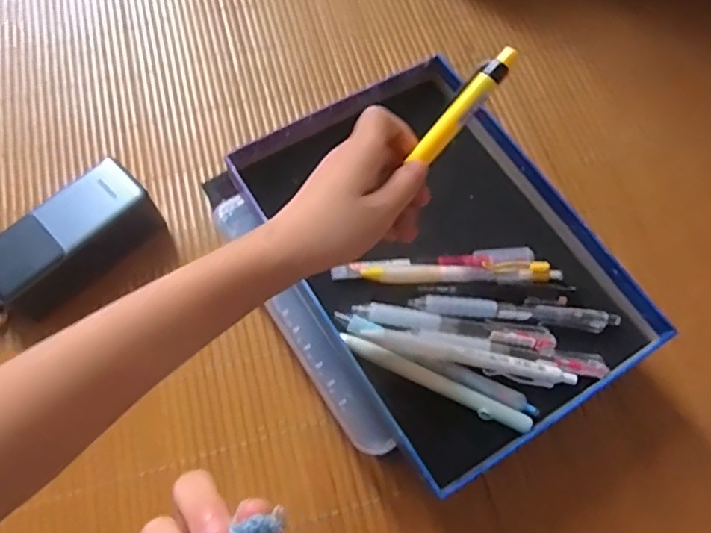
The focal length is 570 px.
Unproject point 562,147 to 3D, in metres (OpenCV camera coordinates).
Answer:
(0.186, -0.107, 0.519)

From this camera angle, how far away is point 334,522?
0.389 metres

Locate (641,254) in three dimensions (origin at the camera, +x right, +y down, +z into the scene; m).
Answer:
(0.236, -0.010, 0.474)

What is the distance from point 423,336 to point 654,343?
0.487ft

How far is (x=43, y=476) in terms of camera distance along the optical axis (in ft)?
0.809

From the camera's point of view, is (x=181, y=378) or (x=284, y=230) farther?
(x=181, y=378)

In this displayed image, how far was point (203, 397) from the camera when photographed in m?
0.422

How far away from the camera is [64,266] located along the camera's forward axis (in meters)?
0.421

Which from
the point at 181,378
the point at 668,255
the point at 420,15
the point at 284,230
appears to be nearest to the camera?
the point at 284,230

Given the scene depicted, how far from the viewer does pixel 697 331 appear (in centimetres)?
45.4

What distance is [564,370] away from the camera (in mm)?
375

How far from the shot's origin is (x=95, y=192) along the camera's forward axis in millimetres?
434

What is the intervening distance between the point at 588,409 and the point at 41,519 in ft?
1.291

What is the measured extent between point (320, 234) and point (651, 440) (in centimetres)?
30.8

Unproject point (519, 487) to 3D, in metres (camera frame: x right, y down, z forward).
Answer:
(0.115, 0.156, 0.404)

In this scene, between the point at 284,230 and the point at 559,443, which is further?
the point at 559,443

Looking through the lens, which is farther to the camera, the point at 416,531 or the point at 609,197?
the point at 609,197

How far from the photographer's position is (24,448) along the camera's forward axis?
224mm

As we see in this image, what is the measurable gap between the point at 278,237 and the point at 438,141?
0.109m

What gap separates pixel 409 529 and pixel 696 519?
0.650ft

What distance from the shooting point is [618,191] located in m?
0.499

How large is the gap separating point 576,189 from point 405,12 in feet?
0.825

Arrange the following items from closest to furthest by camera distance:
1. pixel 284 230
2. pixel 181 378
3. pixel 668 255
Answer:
pixel 284 230
pixel 181 378
pixel 668 255
